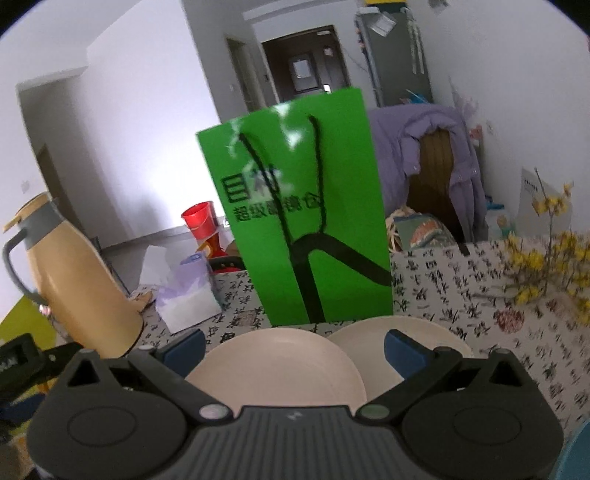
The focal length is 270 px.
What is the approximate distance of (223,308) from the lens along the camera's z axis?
1.565ft

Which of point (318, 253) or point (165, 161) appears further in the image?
point (165, 161)

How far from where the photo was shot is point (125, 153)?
262.6cm

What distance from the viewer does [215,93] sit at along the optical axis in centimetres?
226.1

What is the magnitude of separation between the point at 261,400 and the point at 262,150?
0.903ft

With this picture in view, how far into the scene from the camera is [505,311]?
295 mm

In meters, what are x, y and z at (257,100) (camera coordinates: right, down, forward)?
(-0.566, -2.452, 3.504)

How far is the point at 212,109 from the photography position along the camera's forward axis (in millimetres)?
2259

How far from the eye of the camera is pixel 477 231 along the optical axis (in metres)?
0.916

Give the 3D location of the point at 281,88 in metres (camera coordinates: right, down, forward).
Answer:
(-0.249, -3.106, 4.052)

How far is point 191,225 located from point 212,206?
33.2 cm

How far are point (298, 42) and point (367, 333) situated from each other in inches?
196.45

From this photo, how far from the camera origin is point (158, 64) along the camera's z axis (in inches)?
77.01

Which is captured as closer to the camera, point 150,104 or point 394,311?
point 394,311

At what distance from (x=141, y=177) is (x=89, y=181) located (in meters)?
1.080

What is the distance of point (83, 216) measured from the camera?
330.9 centimetres

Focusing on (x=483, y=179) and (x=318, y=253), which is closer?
(x=318, y=253)

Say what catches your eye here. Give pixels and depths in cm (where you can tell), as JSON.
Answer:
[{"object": "green bag", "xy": [295, 207], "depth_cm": 29.5}, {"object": "yellow flowers", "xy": [546, 266]}]
